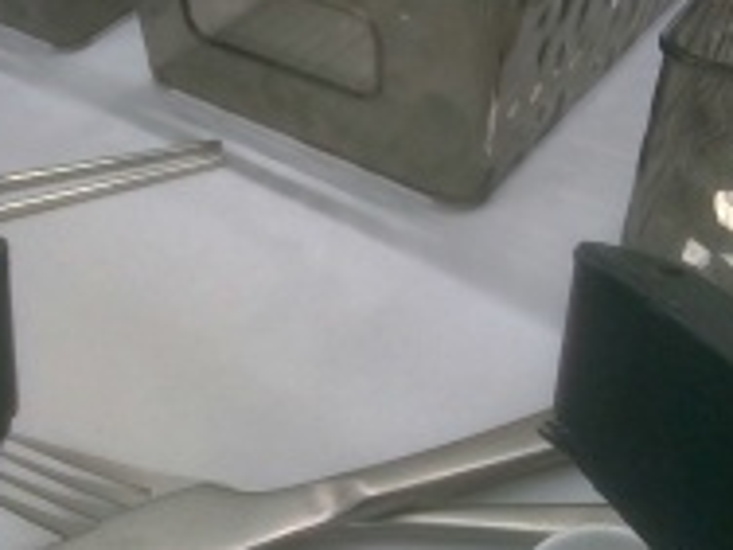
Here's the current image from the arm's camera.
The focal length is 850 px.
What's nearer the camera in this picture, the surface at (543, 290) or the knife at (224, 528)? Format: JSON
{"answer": "knife at (224, 528)"}
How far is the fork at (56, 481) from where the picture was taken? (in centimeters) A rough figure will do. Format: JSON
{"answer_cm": 21}
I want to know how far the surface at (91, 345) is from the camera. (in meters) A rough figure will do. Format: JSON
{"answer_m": 0.24}
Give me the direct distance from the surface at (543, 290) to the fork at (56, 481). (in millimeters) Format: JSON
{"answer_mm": 146}
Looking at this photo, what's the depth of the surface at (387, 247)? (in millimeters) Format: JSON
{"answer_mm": 270}
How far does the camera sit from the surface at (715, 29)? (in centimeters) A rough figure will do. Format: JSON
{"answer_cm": 24}
